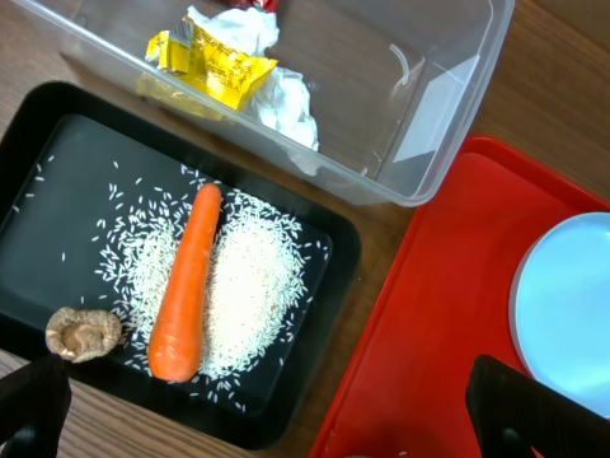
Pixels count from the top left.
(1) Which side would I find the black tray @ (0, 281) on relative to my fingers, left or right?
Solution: Left
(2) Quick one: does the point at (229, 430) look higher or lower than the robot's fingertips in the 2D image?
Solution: Lower
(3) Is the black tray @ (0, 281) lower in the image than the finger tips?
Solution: No
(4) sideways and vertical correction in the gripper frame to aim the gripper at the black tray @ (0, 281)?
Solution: 20.6 cm left; 10.1 cm down
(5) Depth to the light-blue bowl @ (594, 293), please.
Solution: 39.5 cm
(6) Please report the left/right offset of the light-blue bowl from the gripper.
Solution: 31.3 cm right
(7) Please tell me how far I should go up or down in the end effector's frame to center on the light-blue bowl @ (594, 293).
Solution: 15.6 cm down
